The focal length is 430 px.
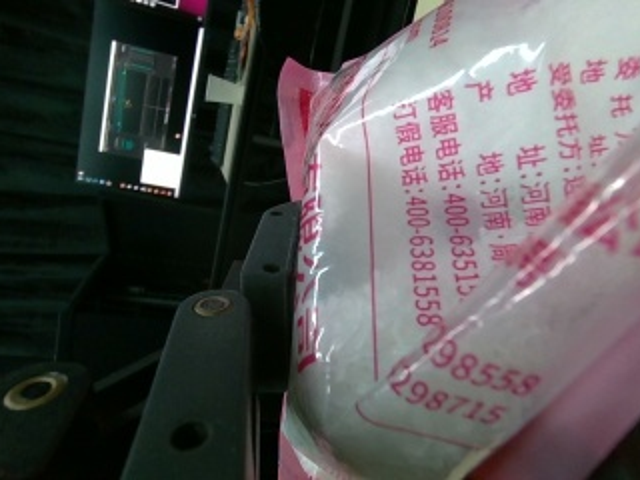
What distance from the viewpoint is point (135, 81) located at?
1571 mm

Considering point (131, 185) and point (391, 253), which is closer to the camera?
point (391, 253)

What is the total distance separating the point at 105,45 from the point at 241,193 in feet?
2.917

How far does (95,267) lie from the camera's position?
70.69 inches

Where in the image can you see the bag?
(513, 249)

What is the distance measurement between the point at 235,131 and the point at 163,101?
1.657 feet

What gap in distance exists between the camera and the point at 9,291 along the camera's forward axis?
1.977 metres

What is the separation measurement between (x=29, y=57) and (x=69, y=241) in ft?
2.509

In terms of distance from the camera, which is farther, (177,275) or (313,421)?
(177,275)

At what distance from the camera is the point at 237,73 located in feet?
4.276

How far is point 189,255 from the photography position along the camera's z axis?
1.842 m

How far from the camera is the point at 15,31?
1756 mm

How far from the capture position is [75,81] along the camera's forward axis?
180.0 centimetres

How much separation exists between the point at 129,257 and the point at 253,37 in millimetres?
1111

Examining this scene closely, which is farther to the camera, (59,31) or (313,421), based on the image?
(59,31)

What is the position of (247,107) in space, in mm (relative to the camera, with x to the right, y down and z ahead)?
(-190, -347, 1136)

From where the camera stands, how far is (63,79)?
1798 millimetres

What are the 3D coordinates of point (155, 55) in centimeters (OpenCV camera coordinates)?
(-58.8, -66.1, 156.0)
